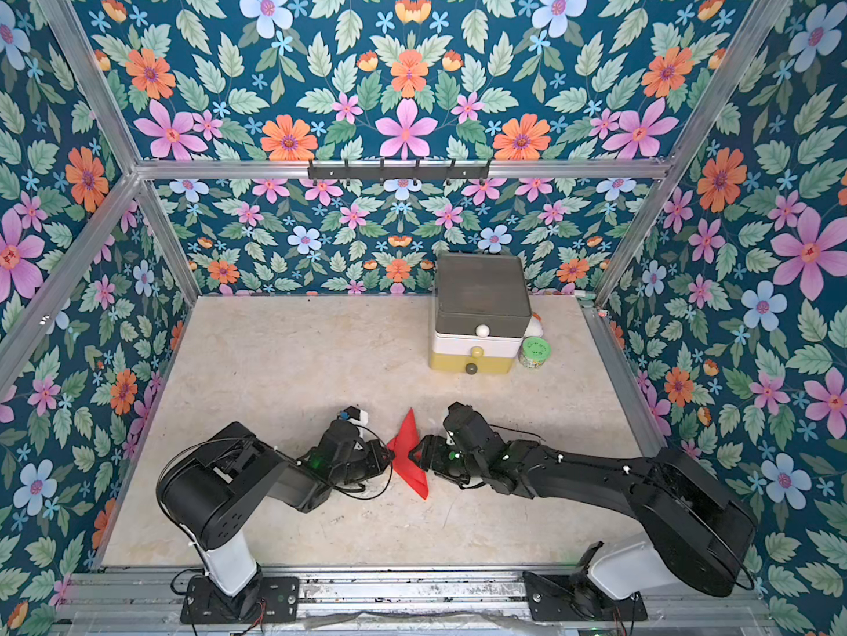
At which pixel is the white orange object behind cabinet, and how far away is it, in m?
(535, 327), 1.095 m
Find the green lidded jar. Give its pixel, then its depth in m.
(534, 351), 1.045 m
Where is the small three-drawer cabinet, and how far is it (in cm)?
(482, 309), 91.8 cm
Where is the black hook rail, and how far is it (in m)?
(346, 172), 0.946 m
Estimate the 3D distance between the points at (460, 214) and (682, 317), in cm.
55.1
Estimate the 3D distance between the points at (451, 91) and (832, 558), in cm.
99.6
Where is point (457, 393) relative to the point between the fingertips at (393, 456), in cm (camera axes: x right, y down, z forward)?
15.9, -12.3, 10.5
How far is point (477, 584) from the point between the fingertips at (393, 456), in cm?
28.3
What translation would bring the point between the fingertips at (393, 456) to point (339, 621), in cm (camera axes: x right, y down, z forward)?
-10.1, 23.0, -19.2
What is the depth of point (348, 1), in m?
0.718
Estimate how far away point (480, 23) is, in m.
0.747
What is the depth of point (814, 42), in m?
0.661
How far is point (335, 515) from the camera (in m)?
0.849
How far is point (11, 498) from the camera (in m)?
0.668
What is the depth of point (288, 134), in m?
0.903
